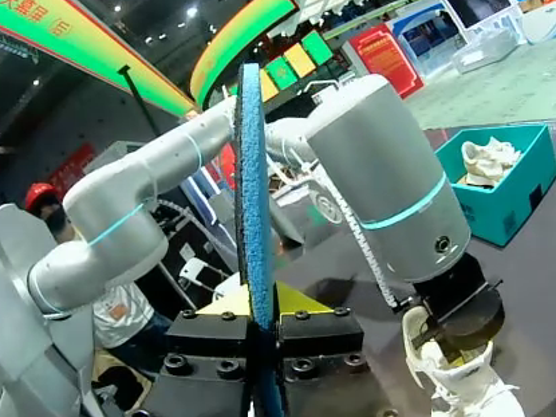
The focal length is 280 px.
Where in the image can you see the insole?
(255,275)

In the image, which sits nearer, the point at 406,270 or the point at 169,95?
the point at 406,270

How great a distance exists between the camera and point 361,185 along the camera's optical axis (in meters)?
0.218

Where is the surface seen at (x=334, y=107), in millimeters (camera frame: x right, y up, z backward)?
(44, 77, -207)

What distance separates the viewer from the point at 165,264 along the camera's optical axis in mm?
2094

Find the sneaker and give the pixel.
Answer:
(468, 396)

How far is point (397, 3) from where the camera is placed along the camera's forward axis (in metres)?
7.072

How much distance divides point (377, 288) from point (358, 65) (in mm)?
7761

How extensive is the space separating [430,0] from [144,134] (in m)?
9.351

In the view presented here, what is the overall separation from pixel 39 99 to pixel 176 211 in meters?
6.195

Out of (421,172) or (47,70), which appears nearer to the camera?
(421,172)

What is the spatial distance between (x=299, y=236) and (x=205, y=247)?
1290mm

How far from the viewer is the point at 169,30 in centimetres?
596.7

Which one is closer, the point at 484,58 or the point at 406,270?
the point at 406,270

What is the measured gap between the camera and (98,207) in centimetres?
37.4

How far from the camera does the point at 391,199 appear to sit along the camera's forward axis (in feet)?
0.694

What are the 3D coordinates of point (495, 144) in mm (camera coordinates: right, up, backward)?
(610, 160, -608)

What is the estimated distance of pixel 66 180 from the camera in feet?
19.811

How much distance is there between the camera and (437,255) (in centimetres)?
21.8
